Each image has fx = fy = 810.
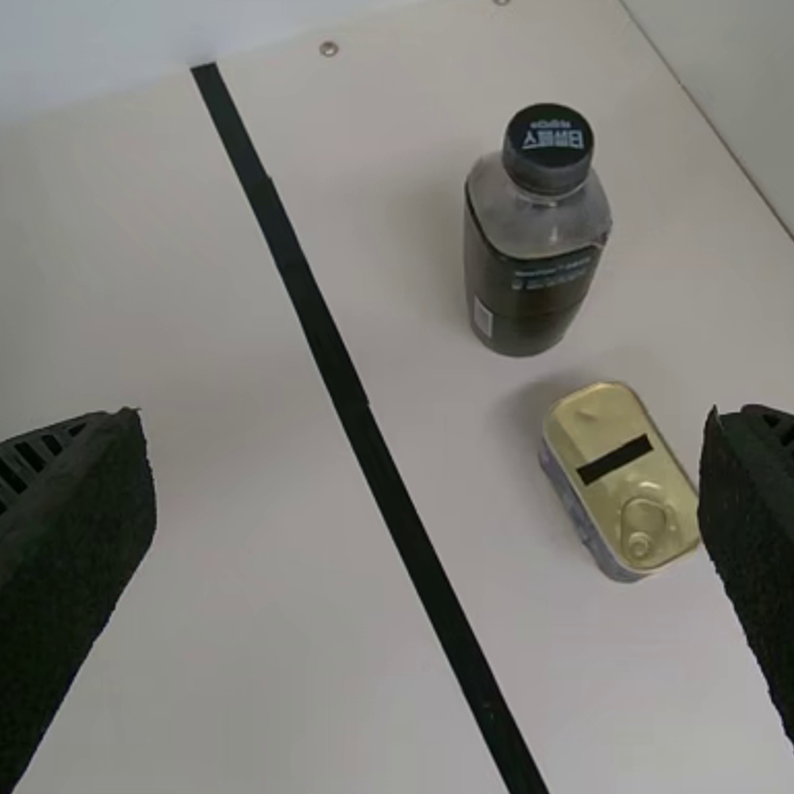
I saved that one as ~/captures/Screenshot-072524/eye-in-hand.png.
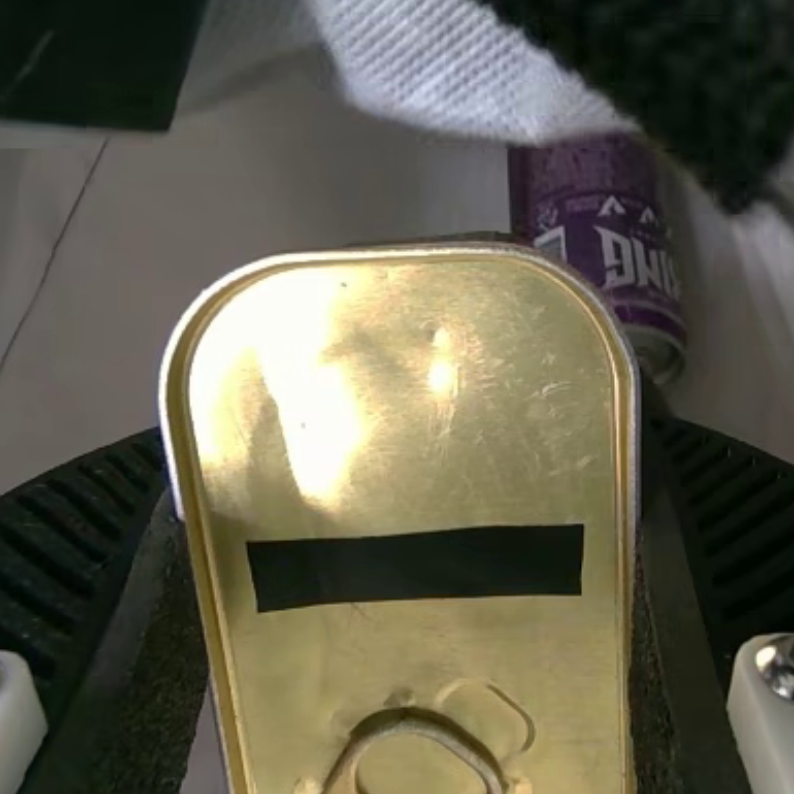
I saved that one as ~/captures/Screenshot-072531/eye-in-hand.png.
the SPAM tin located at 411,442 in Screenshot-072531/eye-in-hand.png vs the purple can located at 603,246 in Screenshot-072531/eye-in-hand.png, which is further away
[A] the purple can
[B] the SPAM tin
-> A
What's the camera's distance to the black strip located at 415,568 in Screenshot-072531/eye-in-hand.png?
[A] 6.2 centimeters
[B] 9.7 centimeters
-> B
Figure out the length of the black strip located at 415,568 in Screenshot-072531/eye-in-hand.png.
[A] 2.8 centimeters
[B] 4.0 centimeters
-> B
